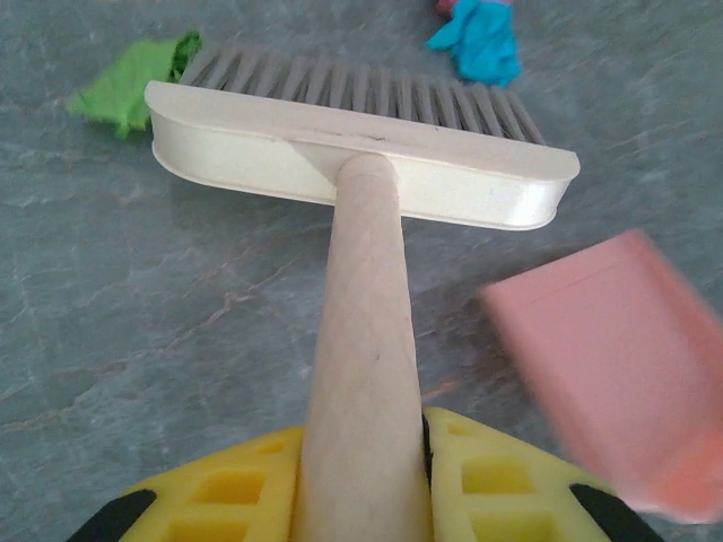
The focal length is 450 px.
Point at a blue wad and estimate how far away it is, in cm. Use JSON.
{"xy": [480, 40], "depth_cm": 26.8}
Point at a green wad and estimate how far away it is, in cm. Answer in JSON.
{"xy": [124, 85], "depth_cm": 19.8}
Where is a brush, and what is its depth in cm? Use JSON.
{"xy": [359, 169], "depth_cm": 13.8}
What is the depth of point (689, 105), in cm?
34.9
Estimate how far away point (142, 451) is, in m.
0.202
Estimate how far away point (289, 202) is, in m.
0.235
